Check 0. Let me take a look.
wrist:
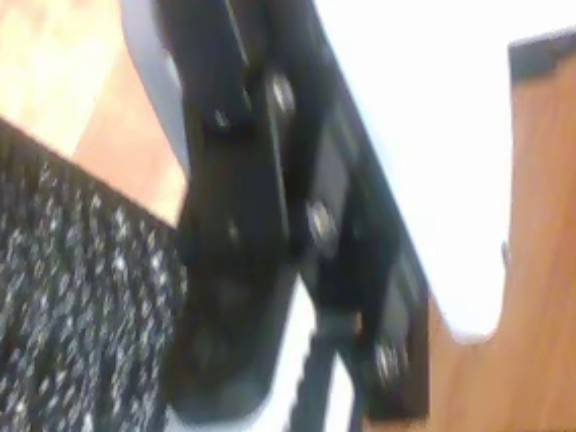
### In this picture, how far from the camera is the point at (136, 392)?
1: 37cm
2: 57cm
2: 57cm

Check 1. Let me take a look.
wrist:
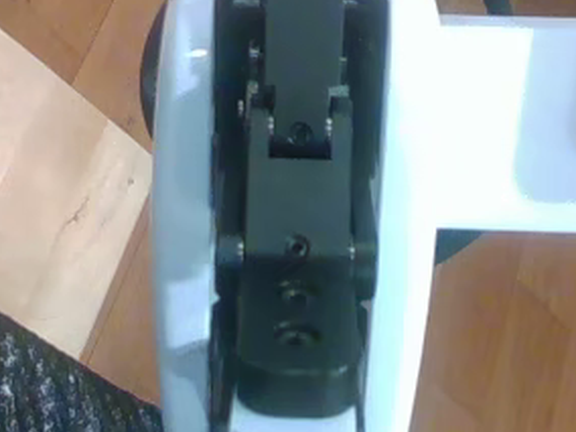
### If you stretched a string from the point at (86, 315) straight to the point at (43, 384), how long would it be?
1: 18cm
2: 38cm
1: 18cm

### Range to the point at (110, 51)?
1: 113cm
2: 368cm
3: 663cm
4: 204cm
4: 204cm

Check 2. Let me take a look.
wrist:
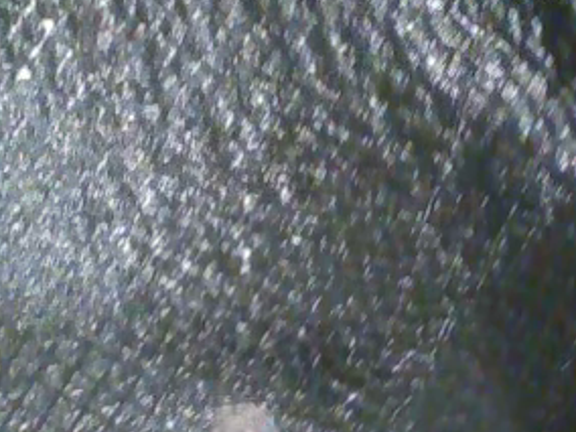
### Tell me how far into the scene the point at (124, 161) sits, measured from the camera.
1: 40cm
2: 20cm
1: 40cm

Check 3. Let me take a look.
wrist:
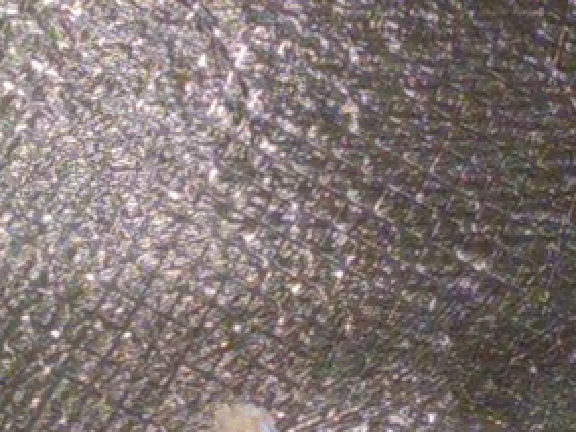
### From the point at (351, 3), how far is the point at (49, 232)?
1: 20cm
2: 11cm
2: 11cm

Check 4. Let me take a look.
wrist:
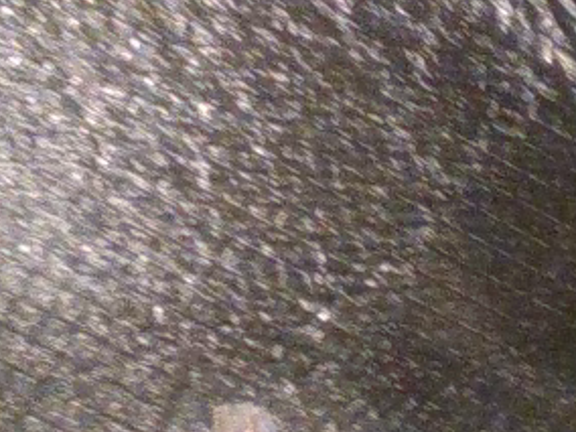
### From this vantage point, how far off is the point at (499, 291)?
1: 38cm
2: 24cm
1: 38cm

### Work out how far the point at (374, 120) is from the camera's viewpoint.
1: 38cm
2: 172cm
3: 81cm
1: 38cm

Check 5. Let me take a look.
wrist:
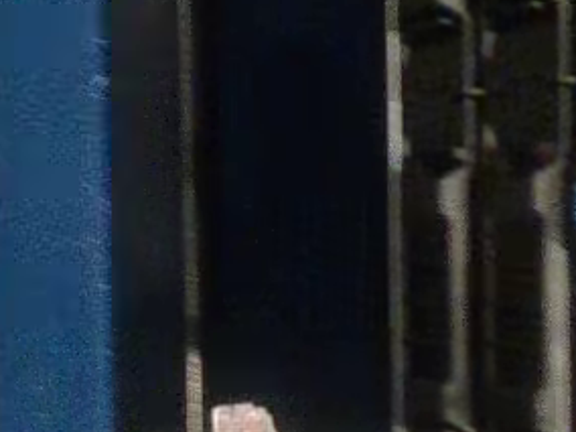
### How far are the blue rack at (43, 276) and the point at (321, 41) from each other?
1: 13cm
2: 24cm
1: 13cm

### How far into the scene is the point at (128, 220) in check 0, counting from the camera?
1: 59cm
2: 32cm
1: 59cm

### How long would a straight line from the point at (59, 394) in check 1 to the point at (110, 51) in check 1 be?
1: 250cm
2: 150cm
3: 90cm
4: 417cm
2: 150cm

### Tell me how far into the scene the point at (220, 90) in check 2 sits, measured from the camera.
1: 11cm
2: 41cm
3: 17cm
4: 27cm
2: 41cm

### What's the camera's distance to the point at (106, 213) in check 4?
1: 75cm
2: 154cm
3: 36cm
3: 36cm

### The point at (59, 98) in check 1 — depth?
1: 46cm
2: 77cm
2: 77cm

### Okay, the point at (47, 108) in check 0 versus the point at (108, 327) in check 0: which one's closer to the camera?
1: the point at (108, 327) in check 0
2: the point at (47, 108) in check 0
1: the point at (108, 327) in check 0

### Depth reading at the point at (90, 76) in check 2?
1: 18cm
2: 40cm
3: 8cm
2: 40cm

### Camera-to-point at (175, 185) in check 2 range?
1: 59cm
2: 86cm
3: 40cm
3: 40cm

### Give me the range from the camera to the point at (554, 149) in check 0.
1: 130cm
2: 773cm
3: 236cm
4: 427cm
3: 236cm

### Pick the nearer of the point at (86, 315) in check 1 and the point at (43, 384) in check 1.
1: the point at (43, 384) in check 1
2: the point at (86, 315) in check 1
1: the point at (43, 384) in check 1

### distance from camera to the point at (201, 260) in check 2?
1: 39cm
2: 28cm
1: 39cm

